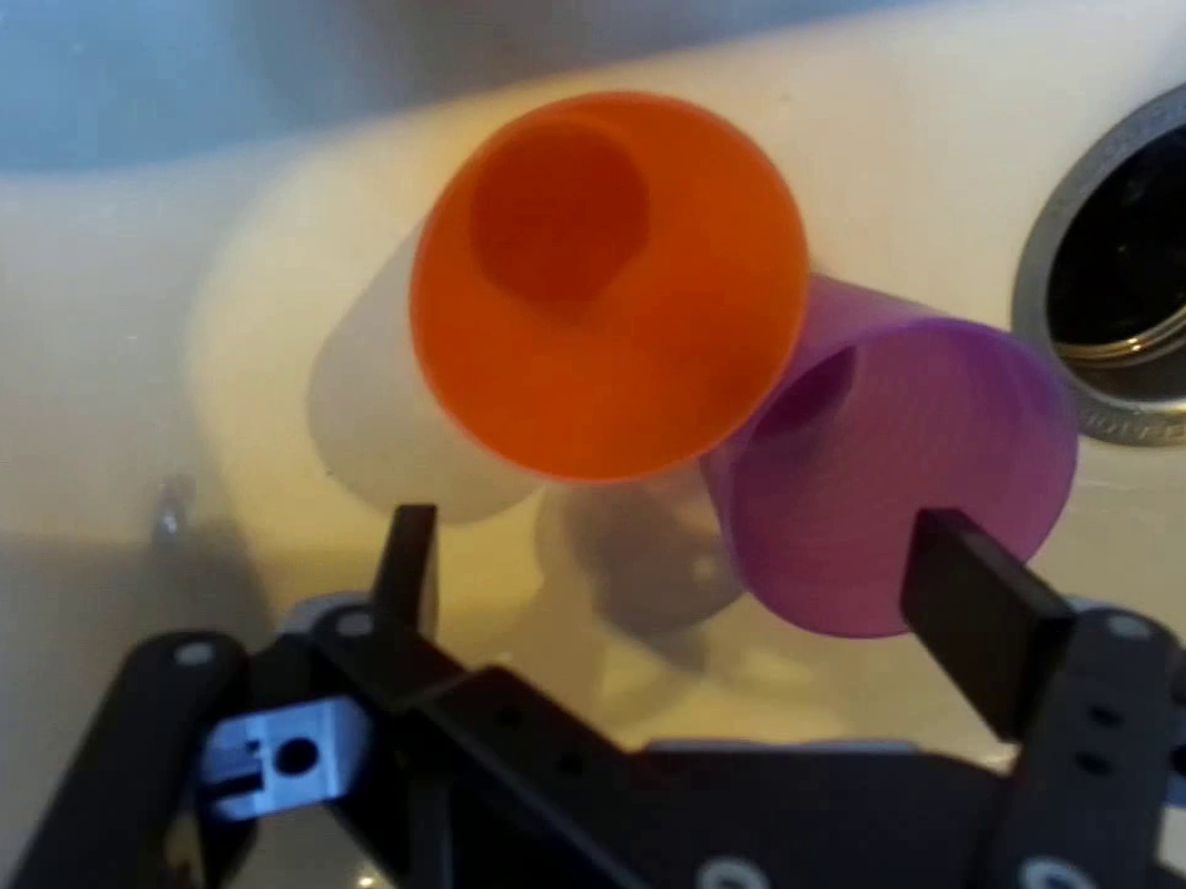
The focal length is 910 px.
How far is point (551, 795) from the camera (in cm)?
8.1
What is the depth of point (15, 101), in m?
0.220
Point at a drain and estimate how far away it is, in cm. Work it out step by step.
Location: (1160, 252)
Edges: (1147, 101), (1147, 446)
Size in pixels = 446 - 101 = 345 px
Physical size: about 9.4 cm
Depth = focal length * physical size / size in pixels = 910 * 9.4 / 345 = 24.8 cm
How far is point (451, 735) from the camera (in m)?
0.088
